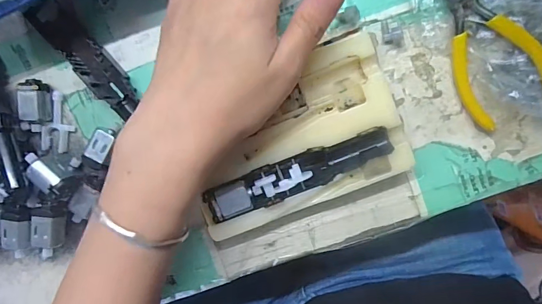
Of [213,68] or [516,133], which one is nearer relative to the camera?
[213,68]

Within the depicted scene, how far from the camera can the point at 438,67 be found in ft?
0.802

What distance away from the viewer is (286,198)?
0.790 ft

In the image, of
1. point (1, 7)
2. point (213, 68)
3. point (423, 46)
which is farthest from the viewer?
point (423, 46)

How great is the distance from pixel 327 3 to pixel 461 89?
4.36 inches

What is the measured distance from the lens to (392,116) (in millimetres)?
229

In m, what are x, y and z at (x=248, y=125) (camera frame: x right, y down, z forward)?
(-0.012, -0.014, 0.194)

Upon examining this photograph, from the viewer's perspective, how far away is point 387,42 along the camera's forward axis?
0.802 feet

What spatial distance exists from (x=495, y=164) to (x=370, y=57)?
0.113 m

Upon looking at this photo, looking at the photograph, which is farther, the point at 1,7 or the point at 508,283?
the point at 508,283

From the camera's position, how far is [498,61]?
23.3cm

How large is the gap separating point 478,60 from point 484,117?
0.036 meters

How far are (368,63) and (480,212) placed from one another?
0.257 metres

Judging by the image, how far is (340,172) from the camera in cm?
23.6

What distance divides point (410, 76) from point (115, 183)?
19.0 cm

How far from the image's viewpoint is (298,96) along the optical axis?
0.778 feet

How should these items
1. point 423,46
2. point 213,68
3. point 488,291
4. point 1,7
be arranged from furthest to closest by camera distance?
point 488,291 > point 423,46 > point 1,7 > point 213,68

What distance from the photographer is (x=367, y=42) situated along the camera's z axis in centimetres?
22.5

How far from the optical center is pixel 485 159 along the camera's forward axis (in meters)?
0.250

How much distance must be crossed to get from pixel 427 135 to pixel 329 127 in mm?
70

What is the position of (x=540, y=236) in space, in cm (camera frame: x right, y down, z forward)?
(46.5, 14.6, 65.1)

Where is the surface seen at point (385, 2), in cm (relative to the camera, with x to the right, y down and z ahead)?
(7.3, -9.5, 24.0)

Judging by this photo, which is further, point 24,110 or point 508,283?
point 508,283
